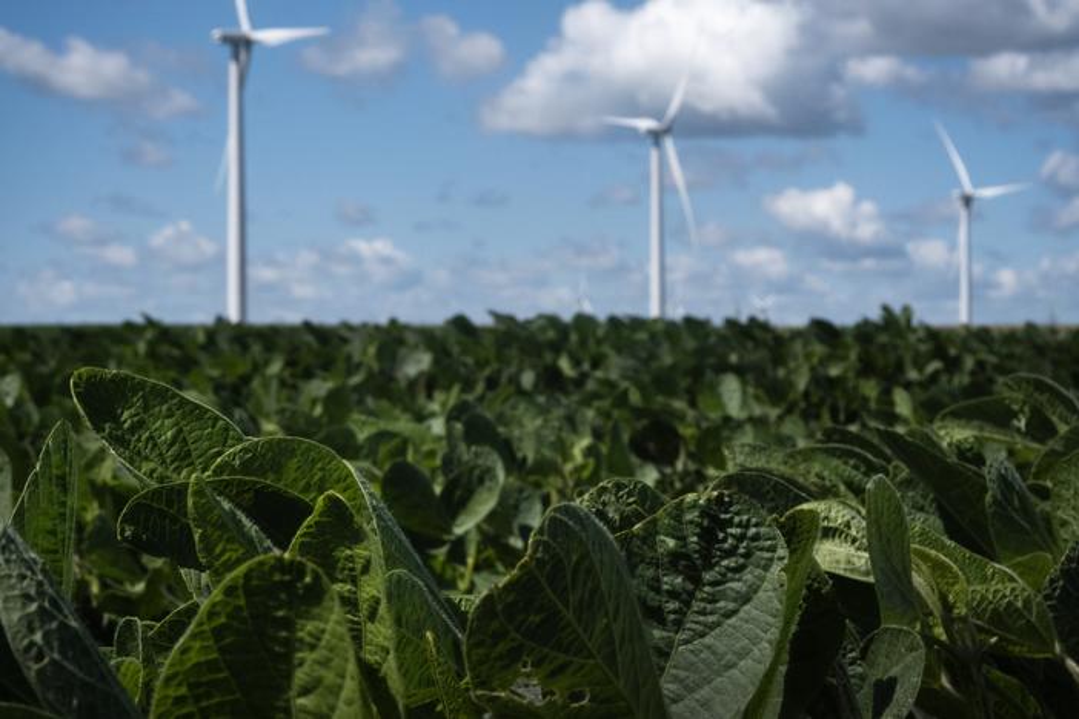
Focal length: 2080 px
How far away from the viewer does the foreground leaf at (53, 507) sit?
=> 97.1cm.
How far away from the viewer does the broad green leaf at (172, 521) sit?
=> 97.1cm.
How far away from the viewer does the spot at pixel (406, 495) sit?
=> 109.2cm.
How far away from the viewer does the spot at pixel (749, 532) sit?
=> 95.3cm.
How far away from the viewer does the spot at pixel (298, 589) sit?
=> 93.0cm.
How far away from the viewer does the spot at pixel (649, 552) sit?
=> 95.4cm.
